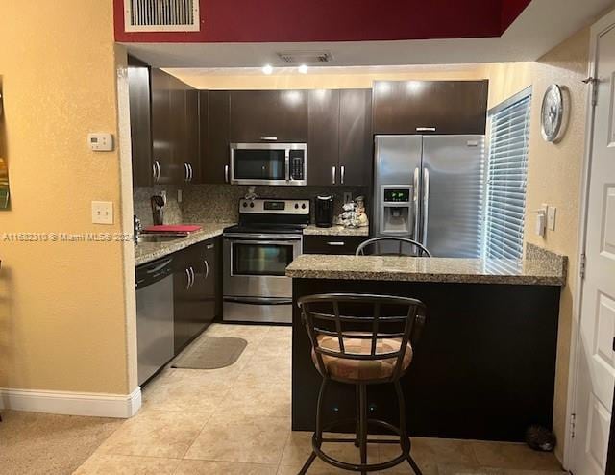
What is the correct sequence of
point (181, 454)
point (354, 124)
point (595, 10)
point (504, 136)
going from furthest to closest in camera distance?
point (354, 124) > point (504, 136) > point (181, 454) > point (595, 10)

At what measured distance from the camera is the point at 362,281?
2.43 metres

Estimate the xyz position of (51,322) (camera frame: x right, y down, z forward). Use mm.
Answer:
(-1457, 484, 2809)

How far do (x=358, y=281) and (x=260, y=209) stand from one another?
2738mm

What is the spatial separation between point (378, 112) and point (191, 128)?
5.48ft

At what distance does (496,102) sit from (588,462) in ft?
9.36

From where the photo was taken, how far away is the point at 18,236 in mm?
2758

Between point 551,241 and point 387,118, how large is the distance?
222 cm

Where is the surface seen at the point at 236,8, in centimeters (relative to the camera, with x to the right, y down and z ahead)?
(-35, -112, 242)

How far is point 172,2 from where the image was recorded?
96.6 inches

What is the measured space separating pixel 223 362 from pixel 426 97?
2796mm

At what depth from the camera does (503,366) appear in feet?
8.07

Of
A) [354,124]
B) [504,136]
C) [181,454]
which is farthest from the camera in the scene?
[354,124]

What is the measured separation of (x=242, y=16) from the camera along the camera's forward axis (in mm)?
2418

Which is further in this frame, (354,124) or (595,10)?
(354,124)

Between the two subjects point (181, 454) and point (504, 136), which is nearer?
point (181, 454)

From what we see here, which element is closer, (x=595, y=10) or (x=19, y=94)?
(x=595, y=10)

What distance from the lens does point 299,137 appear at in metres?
4.65

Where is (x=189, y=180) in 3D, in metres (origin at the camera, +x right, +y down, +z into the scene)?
(-1.05, -0.51, 4.39)

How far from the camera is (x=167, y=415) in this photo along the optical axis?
280 centimetres

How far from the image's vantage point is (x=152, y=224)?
4461 millimetres

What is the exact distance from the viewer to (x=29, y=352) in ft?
9.34

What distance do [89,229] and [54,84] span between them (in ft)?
2.61
